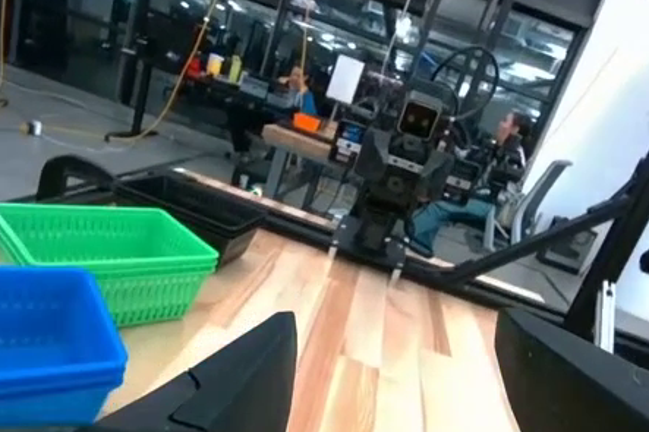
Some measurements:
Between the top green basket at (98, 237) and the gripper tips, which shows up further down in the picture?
the gripper tips
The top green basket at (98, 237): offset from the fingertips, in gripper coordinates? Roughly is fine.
left: 255 millimetres; down: 89 millimetres; forward: 334 millimetres
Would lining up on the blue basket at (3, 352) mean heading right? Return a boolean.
false
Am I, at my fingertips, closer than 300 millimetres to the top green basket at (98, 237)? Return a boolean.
false
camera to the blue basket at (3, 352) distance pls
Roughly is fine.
about 318 millimetres
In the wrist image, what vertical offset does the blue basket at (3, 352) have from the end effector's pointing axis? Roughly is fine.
down: 119 millimetres
